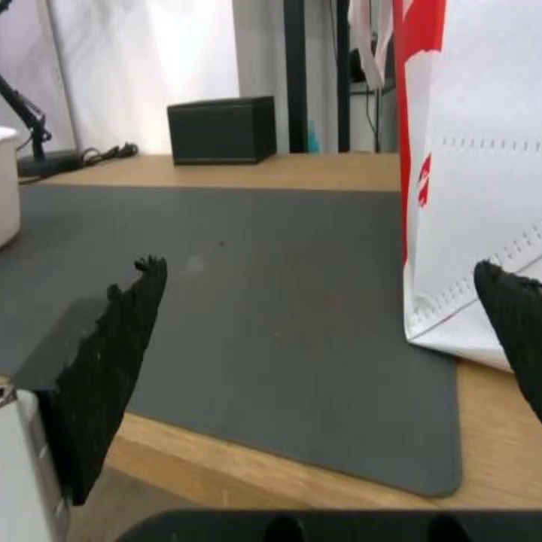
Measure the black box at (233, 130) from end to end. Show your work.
Real span ≈ 22.7 cm
Edge pixels: (171, 135), (274, 128)
Span in the image = √((274 − 171)² + (135 − 128)²) = 103 px
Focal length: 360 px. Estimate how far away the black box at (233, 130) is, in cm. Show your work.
Distance = focal length × real span / span in the image = 360 × 22.7 / 103 = 79.3 cm
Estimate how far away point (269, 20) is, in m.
0.957
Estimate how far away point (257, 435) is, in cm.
20.1
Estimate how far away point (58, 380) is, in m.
0.076
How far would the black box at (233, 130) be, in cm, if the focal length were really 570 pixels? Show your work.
Distance = focal length × real span / span in the image = 570 × 22.7 / 103 = 125.6 cm
